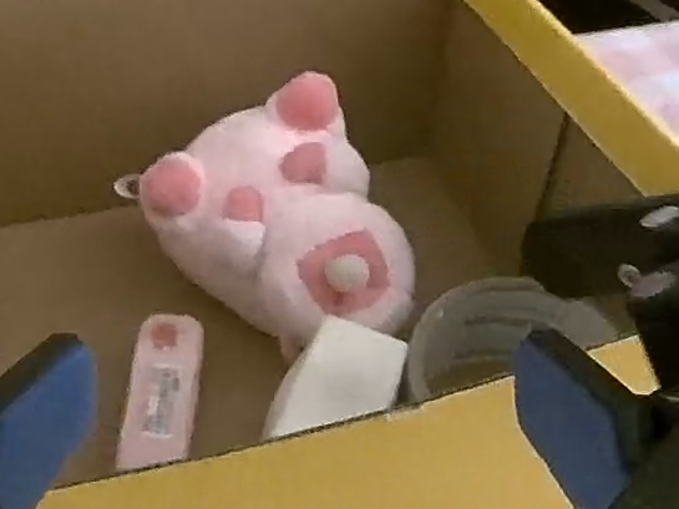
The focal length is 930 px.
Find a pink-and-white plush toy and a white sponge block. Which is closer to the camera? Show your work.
Pink-and-white plush toy: pixel (265, 212), depth ≈ 32.4 cm
White sponge block: pixel (349, 368), depth ≈ 28.9 cm
Comparison: 28.9 < 32.4
Closer to the camera: white sponge block
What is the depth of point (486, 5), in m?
0.368
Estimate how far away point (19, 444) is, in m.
0.106
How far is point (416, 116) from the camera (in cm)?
43.1
